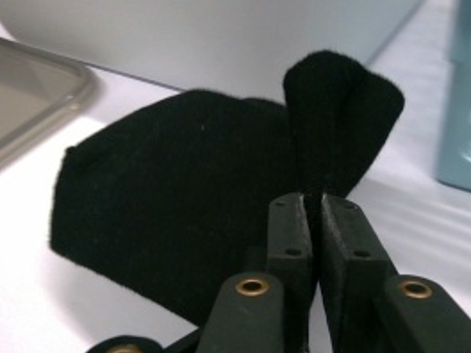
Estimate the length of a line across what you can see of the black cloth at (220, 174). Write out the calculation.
Actual size ≈ 14.2 cm
Edges: (90, 268), (366, 70)
Size in pixels = √((366 - 90)² + (268 - 70)²) = 340 px
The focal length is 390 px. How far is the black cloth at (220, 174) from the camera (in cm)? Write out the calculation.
Distance = focal length × actual size / size in pixels = 390 × 14.2 / 340 = 16.3 cm
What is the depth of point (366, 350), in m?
0.080
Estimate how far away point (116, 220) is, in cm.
15.9
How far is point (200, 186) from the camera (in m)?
0.168
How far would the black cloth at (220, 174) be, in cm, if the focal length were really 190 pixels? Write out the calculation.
Distance = focal length × actual size / size in pixels = 190 × 14.2 / 340 = 7.9 cm
